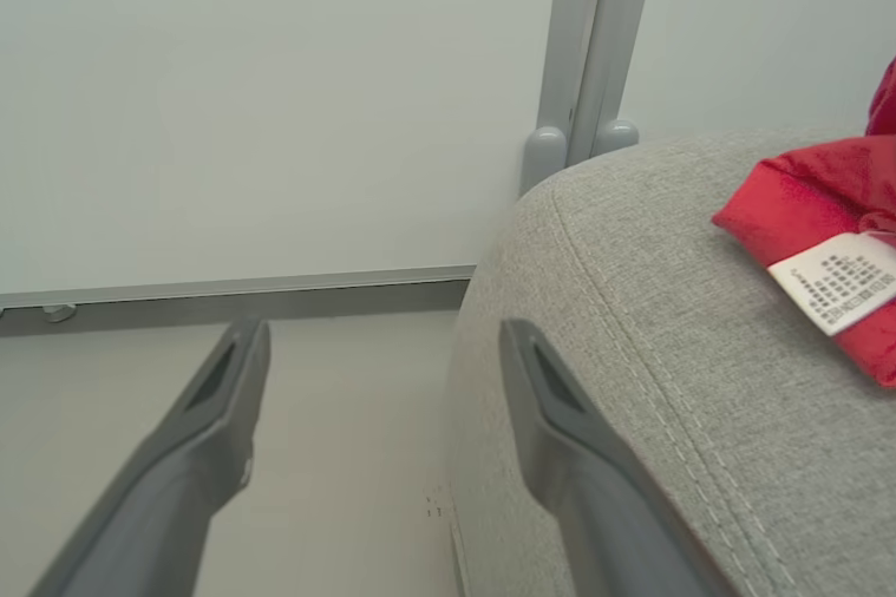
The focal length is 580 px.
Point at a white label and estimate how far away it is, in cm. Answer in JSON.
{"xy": [849, 274], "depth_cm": 16.2}
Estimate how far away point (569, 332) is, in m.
0.228
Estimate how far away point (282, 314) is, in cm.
74.8
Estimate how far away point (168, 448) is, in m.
0.081
